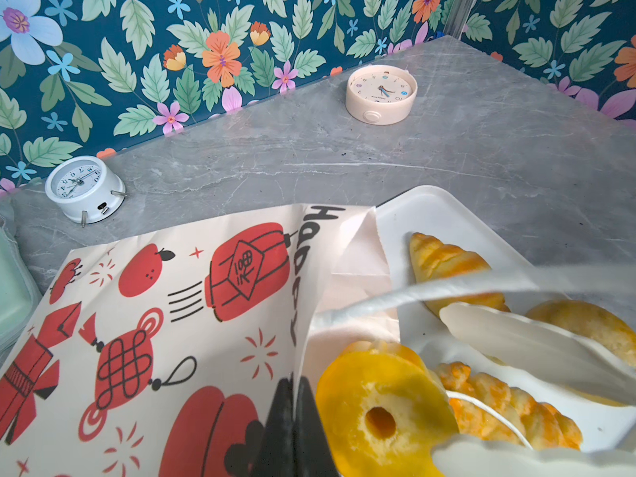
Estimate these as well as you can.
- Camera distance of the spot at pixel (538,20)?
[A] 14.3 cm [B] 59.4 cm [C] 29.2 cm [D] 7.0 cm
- B
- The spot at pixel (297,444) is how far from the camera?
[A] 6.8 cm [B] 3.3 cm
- A
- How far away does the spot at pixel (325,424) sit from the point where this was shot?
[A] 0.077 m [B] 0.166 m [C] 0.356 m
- B
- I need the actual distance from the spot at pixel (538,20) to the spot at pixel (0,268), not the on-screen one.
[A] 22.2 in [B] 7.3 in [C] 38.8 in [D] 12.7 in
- C
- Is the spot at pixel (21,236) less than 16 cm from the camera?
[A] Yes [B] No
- B
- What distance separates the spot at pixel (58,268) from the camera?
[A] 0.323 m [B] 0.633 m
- A
